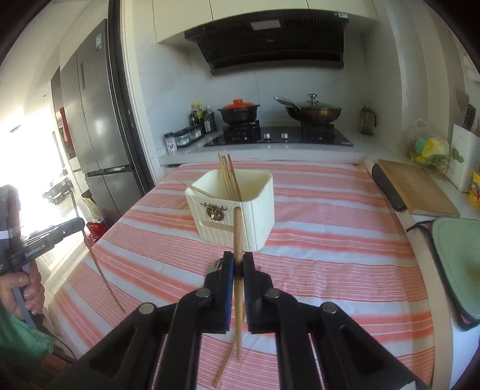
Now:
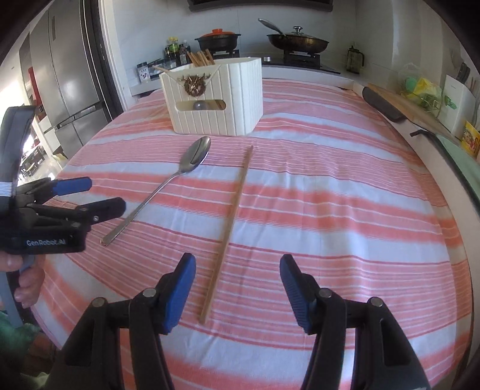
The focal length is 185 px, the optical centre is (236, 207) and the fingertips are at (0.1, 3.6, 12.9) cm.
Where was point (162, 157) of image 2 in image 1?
[188, 265]
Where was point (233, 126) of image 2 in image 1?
[246, 244]
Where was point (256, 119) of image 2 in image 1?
[266, 235]
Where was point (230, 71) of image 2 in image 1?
[243, 209]
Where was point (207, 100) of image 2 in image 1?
[225, 225]
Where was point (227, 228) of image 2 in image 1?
[235, 335]
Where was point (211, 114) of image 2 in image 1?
[229, 234]
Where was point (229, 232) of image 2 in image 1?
[236, 338]
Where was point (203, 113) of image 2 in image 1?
[223, 232]
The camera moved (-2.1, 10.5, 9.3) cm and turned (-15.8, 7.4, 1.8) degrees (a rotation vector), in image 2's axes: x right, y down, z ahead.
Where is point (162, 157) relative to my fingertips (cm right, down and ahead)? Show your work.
Same point in image 1: (188, 265)
Lens distortion: too large to triangulate
Depth by eye: about 27.0 cm
Right of the camera: about -11.9 cm
Down from the camera: about -7.9 cm
From the fingertips = (right, down, depth) - fingertips = (-11.9, -7.9, 27.0) - (0.1, 3.6, 12.9) = (-12.0, -11.5, 14.1) cm
Would closing now pinch that exact spot? no
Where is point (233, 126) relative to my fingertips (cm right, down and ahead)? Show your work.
Same point in image 1: (246, 244)
Lens distortion: too large to triangulate
Depth by eye: about 27.6 cm
Right of the camera: about -0.6 cm
Down from the camera: about -13.0 cm
From the fingertips = (right, down, depth) - fingertips = (-0.6, -13.0, 27.6) - (0.1, 3.6, 12.9) = (-0.7, -16.6, 14.7) cm
Would closing now pinch that exact spot? no
